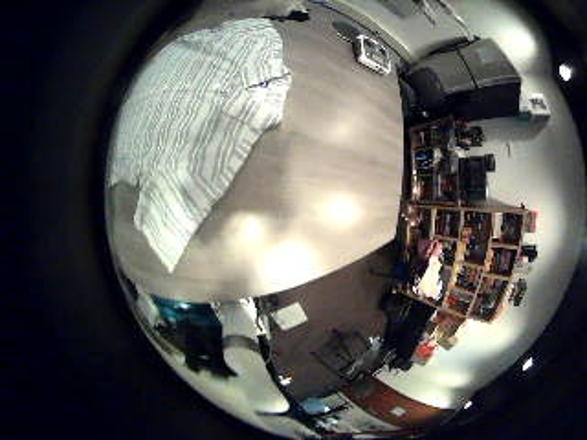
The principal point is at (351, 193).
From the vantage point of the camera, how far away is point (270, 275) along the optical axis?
0.247m

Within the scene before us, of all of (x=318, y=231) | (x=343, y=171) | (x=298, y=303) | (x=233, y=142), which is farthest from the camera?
(x=298, y=303)

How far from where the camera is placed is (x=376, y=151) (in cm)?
44.2

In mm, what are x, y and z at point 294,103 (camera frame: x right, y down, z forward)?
(-137, -214, 275)

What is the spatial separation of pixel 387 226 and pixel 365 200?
0.149 meters

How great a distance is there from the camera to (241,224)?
0.219m

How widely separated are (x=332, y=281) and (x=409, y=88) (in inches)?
87.45

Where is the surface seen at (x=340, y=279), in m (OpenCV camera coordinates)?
(-0.121, 0.878, 1.267)

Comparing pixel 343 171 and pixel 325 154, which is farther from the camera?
pixel 343 171

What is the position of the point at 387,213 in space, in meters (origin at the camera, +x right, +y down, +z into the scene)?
(0.128, 0.071, 0.480)

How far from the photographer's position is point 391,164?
491 mm

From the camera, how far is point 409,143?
2.248m

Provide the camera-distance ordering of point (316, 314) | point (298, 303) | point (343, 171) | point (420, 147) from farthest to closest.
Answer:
point (420, 147) → point (316, 314) → point (298, 303) → point (343, 171)

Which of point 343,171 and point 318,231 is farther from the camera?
point 343,171

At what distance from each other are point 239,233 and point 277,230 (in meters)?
0.080

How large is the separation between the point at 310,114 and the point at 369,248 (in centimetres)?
42.4

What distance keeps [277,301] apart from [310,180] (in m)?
1.161

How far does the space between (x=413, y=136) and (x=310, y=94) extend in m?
2.084

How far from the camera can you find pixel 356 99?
0.390 m

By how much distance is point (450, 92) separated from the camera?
1.066 m

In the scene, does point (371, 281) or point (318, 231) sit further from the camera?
point (371, 281)

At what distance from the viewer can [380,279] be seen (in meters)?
1.657

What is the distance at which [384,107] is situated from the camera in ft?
1.557
